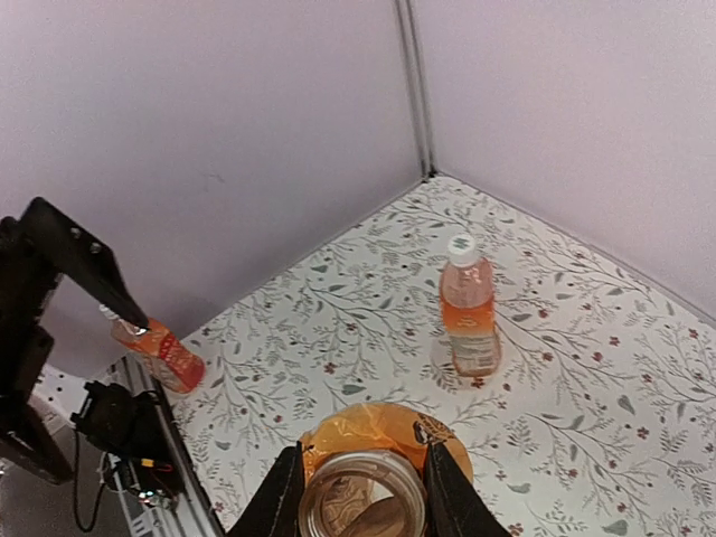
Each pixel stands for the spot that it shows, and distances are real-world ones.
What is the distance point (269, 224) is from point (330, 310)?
0.209 meters

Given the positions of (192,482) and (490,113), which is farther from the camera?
(490,113)

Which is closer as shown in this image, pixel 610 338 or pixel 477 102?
pixel 610 338

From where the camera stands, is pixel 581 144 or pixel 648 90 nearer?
pixel 648 90

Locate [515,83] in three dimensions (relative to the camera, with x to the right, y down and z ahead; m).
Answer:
(0.258, -0.304, 0.547)

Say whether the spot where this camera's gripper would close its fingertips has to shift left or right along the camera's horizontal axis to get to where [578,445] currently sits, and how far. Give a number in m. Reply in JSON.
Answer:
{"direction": "right", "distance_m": 0.262}

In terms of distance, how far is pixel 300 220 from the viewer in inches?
28.91

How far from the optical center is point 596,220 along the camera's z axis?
0.562 metres

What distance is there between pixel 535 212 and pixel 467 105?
240mm

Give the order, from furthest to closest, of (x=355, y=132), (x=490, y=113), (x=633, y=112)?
(x=355, y=132), (x=490, y=113), (x=633, y=112)

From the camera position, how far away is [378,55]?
65.5cm

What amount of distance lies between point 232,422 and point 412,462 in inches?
19.00

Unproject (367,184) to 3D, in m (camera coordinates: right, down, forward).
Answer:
(0.016, -0.174, 0.792)

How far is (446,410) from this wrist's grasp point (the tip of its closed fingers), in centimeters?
39.6

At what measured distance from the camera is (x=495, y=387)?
45.7 cm

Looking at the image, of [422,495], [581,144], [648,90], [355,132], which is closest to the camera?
[422,495]

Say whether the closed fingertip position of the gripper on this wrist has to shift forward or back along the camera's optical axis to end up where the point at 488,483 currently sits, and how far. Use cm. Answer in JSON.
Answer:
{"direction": "forward", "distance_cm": 27.8}

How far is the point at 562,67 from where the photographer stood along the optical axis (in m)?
0.458

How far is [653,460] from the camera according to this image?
1.061ft

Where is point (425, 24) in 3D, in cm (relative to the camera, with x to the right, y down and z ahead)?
(12.4, -45.7, 61.2)

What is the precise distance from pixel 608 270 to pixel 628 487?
13.82 inches

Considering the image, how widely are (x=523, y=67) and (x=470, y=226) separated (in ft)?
0.989

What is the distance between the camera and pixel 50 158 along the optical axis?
405 millimetres

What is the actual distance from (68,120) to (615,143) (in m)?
0.789

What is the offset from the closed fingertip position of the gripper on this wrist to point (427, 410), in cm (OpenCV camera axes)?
(8.6, 13.0, 36.4)

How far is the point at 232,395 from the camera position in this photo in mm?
530

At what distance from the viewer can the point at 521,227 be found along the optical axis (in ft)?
2.139
